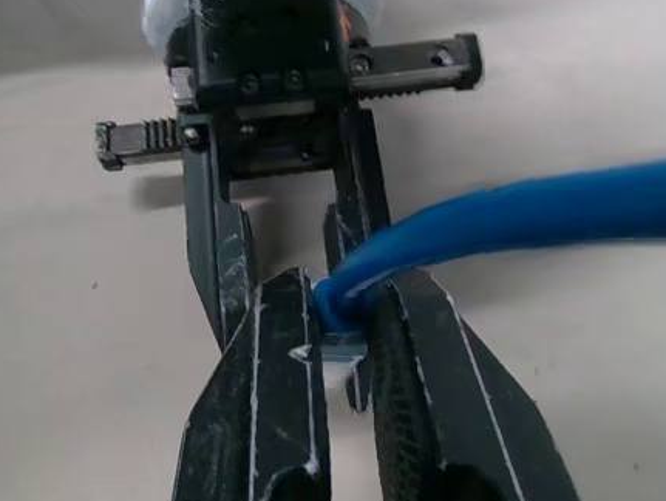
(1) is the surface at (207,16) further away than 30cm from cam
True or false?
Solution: false
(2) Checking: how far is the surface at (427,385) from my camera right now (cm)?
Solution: 6.7cm
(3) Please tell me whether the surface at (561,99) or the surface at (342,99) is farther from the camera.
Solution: the surface at (561,99)
